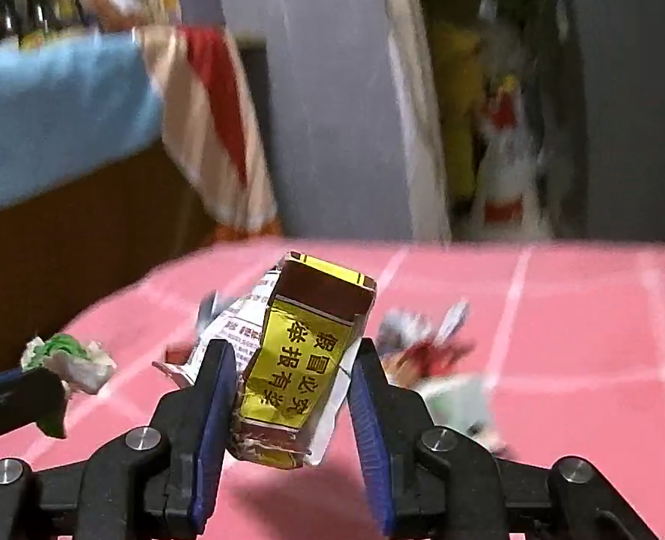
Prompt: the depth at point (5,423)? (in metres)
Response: Its depth is about 0.126 metres.

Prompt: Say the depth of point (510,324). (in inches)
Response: It's about 11.4 inches away.

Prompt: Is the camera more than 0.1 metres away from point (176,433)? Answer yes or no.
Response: No.

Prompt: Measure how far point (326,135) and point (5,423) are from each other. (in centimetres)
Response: It comes to 68.9 centimetres.

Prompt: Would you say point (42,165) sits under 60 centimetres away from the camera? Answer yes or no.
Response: Yes.

